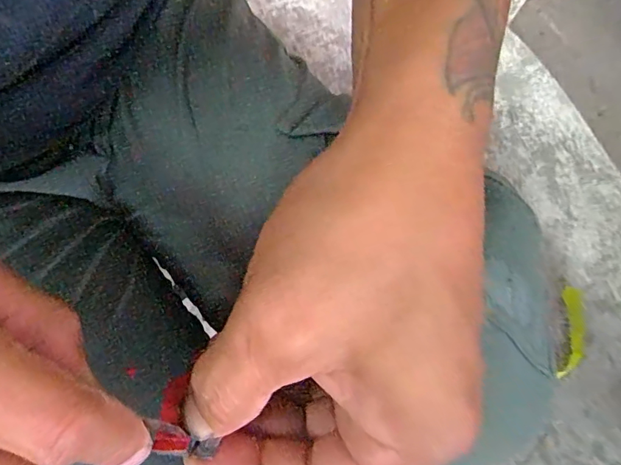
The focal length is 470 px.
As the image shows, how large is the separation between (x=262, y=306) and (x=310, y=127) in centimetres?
13.7

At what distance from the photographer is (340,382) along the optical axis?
12.5 cm

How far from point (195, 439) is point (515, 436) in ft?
1.96

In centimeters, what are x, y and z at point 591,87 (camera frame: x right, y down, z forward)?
(28.5, -14.9, 51.6)

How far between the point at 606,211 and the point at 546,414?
28.9cm

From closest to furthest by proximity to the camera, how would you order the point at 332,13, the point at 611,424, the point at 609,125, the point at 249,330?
1. the point at 249,330
2. the point at 609,125
3. the point at 611,424
4. the point at 332,13

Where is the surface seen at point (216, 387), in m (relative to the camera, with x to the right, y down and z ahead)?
(-0.026, 0.042, 0.124)

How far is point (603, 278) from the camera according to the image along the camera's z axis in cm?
67.3

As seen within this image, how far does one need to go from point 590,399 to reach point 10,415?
705mm

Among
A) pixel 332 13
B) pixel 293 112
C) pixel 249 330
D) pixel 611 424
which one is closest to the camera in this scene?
pixel 249 330

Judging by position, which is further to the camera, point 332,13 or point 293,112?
point 332,13

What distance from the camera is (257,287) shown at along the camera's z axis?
0.12 metres

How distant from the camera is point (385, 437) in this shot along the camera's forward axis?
0.12 metres

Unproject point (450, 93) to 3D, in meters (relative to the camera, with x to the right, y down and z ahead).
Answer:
(0.035, -0.036, 0.125)

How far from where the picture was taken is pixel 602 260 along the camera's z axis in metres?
0.68

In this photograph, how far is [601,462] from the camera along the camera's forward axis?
614mm

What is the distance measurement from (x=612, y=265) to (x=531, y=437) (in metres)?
0.25

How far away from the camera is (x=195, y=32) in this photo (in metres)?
0.26

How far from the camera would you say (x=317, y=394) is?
16.8cm

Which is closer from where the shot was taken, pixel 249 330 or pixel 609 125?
pixel 249 330

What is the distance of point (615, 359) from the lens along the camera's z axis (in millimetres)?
654

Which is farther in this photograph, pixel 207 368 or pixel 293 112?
pixel 293 112

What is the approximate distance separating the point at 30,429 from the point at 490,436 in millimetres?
634
